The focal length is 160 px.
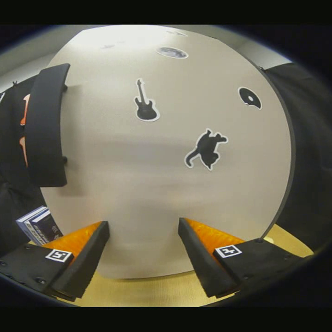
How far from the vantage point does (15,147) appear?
0.62 m

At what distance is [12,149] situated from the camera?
611 mm

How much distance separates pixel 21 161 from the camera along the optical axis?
0.65 m

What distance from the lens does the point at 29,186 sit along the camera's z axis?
26.71 inches
